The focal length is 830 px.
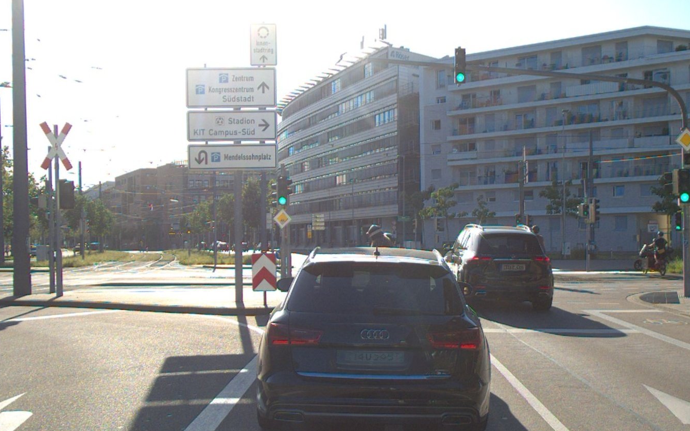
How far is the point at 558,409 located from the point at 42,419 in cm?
460

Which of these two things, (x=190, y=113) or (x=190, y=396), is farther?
(x=190, y=113)

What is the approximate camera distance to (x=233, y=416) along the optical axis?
7.21 m

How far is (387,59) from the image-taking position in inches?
811

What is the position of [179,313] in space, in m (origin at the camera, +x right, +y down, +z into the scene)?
(-3.51, 1.99, 17.88)

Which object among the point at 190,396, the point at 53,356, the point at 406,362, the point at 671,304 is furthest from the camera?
the point at 671,304

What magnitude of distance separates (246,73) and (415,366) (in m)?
13.8

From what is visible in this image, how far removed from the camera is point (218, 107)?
18747 millimetres

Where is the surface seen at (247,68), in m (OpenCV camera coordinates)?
(-2.16, -3.11, 18.74)

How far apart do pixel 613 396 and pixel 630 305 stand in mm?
10908

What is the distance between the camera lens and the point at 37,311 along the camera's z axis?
1947 cm

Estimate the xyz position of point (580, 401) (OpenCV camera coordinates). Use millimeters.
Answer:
(2293, 1724, 7933)

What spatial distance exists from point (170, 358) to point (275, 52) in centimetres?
939

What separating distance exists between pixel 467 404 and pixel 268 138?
1332 cm

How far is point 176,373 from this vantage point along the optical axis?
988cm

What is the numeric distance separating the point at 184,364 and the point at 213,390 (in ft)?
6.78

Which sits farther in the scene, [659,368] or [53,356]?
[53,356]

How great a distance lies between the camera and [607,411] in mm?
7548

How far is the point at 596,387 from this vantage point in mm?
8713

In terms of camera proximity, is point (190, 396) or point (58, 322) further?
point (58, 322)

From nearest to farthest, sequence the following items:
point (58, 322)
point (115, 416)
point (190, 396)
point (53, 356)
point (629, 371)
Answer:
point (115, 416), point (190, 396), point (629, 371), point (53, 356), point (58, 322)

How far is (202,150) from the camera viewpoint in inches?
738

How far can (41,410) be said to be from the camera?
799 cm
